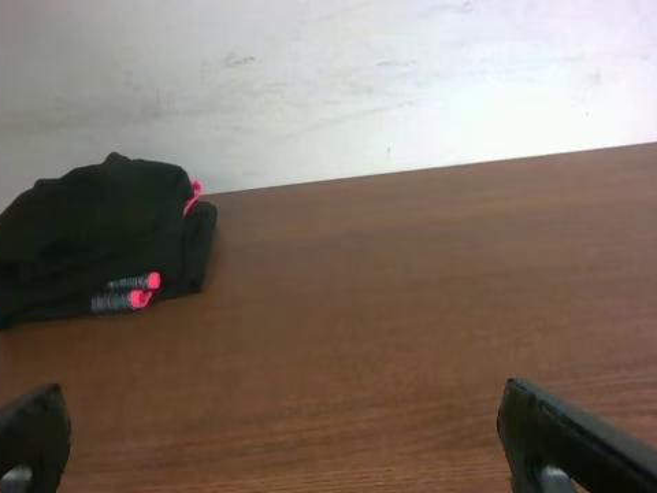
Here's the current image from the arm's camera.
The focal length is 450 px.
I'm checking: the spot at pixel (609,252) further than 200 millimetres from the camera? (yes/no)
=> Yes
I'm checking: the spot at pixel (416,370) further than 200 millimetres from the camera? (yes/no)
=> Yes
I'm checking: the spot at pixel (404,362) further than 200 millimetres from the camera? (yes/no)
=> Yes
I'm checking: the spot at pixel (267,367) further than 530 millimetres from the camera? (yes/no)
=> No
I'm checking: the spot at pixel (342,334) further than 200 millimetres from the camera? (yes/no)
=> Yes
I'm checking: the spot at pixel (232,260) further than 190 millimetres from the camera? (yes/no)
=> Yes
